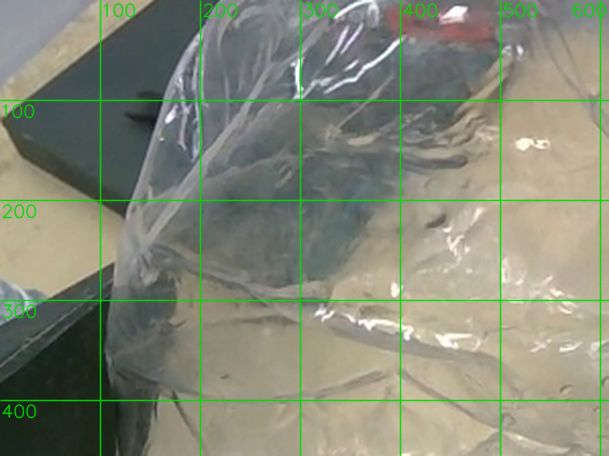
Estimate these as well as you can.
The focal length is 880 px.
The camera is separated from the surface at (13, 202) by 29.4 in.
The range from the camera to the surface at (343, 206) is 3.6 in.
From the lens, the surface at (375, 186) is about 3.6 in away.
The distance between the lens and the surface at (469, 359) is 3.7 in.
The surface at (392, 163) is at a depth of 3.6 in.
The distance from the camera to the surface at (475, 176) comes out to 3.6 in.
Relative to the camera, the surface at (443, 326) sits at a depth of 3.7 in.
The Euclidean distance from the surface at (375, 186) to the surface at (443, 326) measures 0.6 in.
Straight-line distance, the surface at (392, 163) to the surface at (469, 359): 0.9 in.
